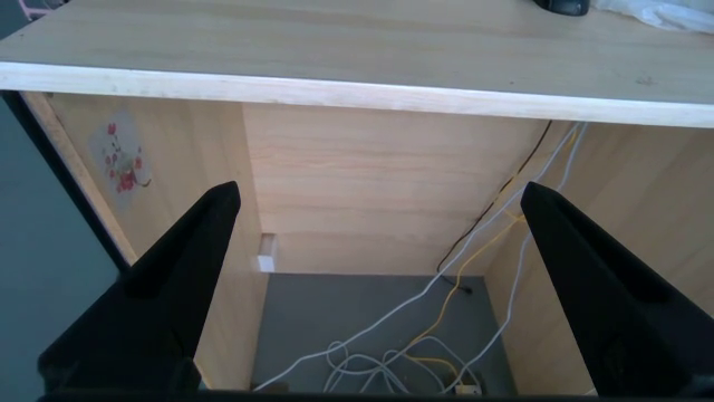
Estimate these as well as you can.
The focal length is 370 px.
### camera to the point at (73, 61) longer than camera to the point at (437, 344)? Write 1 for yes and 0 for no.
0

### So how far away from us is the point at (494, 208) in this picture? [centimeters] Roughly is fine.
~105 cm.

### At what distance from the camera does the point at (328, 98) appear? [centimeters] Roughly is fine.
~25 cm.

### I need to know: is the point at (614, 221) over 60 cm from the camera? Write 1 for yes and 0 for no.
1

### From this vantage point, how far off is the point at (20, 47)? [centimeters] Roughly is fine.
~25 cm.

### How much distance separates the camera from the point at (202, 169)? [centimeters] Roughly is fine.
~59 cm.

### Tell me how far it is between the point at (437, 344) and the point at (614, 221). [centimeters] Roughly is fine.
~63 cm.

